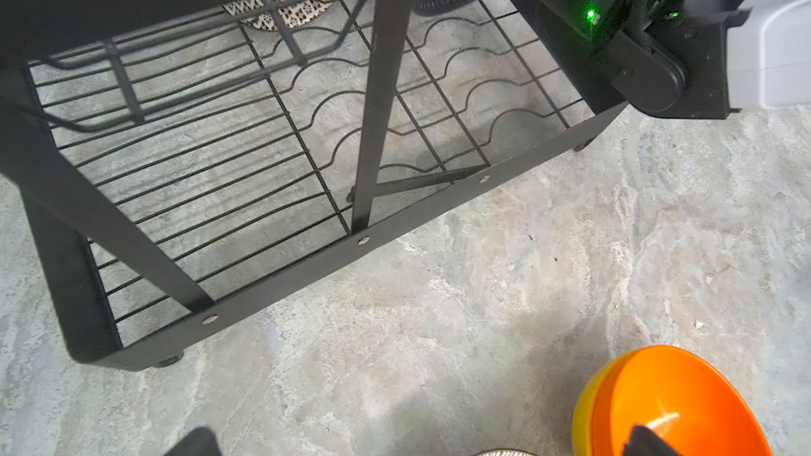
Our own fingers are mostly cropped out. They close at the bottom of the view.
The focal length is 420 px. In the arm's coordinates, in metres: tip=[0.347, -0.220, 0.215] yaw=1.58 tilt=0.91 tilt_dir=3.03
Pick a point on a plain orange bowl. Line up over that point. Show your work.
Plain orange bowl: at (661, 388)
Going straight down, the gripper lands at: (369, 430)
Error right in the image ≈ 0.180 m
Error up in the image ≈ 0.020 m
Image right, in the arm's axes = (cos(yaw), sin(yaw)) = (cos(1.58), sin(1.58)) = (-0.009, 1.000)
Image up, in the arm's axes = (-sin(yaw), cos(yaw)) = (-1.000, -0.009)
Move = error right × image right + error up × image up = 0.180 × (-0.009, 1.000) + 0.020 × (-1.000, -0.009) = (-0.022, 0.180) m
Target = tip + move = (0.347, -0.220) + (-0.022, 0.180) = (0.325, -0.040) m
Distance to move = √((-0.022)² + 0.180²) = 0.181 m
Lined up already (within 0.02 m)? 0.181 ≥ 0.02, so no
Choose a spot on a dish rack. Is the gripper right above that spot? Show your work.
Dish rack: at (214, 155)
Going straight down, the gripper lands at: (369, 430)
Error right in the image ≈ -0.127 m
Error up in the image ≈ 0.180 m
Image right, in the arm's axes = (cos(yaw), sin(yaw)) = (cos(1.58), sin(1.58)) = (-0.009, 1.000)
Image up, in the arm's axes = (-sin(yaw), cos(yaw)) = (-1.000, -0.009)
Move = error right × image right + error up × image up = -0.127 × (-0.009, 1.000) + 0.180 × (-1.000, -0.009) = (-0.179, -0.129) m
Target = tip + move = (0.347, -0.220) + (-0.179, -0.129) = (0.168, -0.349) m
Distance to move = √((-0.179)² + (-0.129)²) = 0.221 m
Lined up (within 0.02 m)? 0.221 ≥ 0.02, so no
